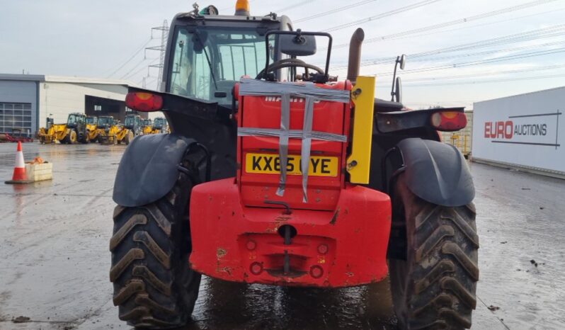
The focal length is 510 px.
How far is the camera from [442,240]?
10.6ft

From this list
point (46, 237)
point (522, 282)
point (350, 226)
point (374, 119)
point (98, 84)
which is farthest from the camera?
point (98, 84)

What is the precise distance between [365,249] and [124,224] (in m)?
1.60

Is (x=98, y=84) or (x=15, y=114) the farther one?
(x=98, y=84)

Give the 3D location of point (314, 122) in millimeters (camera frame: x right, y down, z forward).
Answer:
(205, -272, 3242)

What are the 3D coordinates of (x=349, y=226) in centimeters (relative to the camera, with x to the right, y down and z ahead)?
(41, 37, 309)

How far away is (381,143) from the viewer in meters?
4.32

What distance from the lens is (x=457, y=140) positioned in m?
29.9

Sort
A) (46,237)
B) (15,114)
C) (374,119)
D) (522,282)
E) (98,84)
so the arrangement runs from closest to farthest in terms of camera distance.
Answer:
(374,119), (522,282), (46,237), (15,114), (98,84)

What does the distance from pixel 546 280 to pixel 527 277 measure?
188mm

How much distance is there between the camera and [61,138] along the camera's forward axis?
38.7 meters

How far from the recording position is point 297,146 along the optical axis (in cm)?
321

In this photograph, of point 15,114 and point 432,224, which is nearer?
point 432,224

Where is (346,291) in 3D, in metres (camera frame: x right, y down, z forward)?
(0.62, 1.21, 4.90)

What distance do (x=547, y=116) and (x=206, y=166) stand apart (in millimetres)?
16290

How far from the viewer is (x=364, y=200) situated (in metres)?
3.12

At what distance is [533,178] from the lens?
1684cm

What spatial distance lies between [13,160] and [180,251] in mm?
20128

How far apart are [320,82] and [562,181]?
1441 centimetres

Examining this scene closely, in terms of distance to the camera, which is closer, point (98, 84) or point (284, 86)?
point (284, 86)

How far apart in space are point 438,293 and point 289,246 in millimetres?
1006

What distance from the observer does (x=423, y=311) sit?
3.29 m

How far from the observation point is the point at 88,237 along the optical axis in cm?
693
